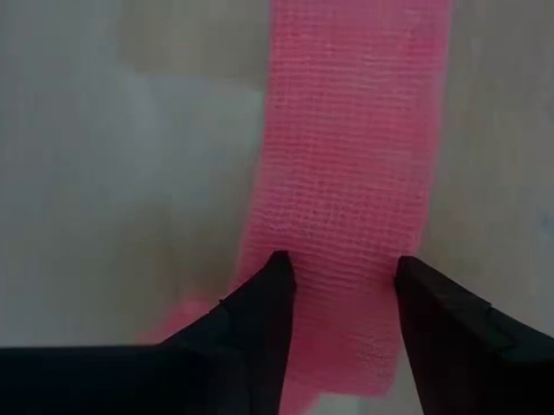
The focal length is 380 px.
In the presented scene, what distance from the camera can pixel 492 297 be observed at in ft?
0.347

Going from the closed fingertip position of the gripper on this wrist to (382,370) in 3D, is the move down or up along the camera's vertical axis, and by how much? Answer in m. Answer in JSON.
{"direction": "down", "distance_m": 0.028}

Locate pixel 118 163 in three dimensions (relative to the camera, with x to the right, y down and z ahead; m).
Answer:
(-0.043, -0.012, 0.105)

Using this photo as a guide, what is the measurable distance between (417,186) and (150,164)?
7.4cm

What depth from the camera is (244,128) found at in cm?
10.3

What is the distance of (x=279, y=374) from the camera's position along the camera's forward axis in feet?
0.280

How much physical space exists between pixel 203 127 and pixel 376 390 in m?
0.090

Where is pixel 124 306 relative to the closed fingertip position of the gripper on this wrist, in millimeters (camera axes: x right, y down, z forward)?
(-62, 9, 0)

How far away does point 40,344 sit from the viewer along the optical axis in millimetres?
110

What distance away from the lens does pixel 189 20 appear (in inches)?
4.01

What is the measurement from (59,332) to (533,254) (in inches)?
5.49

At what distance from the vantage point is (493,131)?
10.2 cm

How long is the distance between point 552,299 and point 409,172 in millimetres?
60

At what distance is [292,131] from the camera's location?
0.101 m

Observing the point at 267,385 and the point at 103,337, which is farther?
the point at 103,337

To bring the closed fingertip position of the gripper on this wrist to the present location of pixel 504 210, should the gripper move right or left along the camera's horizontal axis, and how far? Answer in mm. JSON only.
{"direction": "right", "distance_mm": 48}

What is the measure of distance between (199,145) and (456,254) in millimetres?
80

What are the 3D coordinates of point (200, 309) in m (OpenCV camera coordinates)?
(-0.022, 0.029, 0.108)

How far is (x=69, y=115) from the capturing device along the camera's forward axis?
0.104 m

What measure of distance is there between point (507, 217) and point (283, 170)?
0.219 feet

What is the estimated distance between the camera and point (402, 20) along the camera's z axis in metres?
0.098

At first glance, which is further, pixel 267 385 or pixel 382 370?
pixel 382 370

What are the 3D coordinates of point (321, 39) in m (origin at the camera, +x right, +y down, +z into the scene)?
(0.012, -0.045, 0.099)

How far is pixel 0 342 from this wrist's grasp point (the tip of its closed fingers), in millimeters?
98
